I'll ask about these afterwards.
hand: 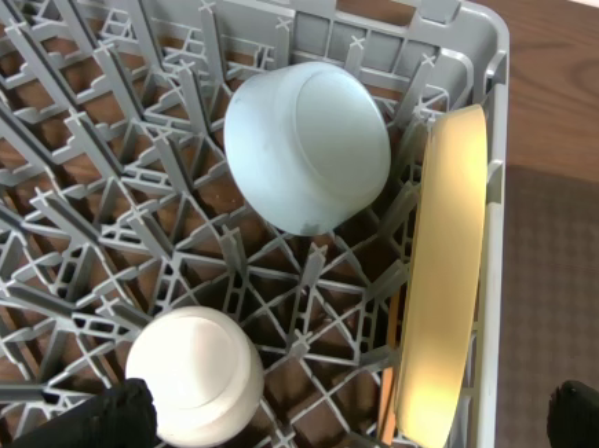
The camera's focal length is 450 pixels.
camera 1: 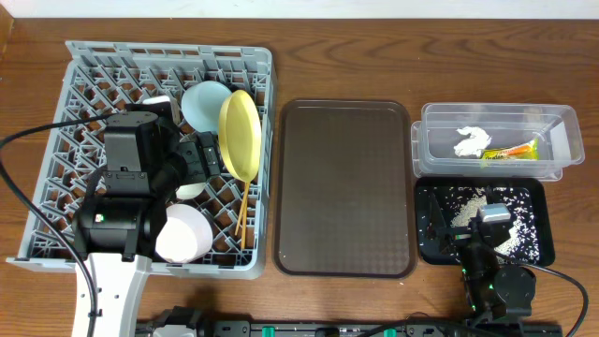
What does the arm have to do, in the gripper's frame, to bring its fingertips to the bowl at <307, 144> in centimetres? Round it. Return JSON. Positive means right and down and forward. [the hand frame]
{"right_cm": -2, "down_cm": -1, "forward_cm": 19}

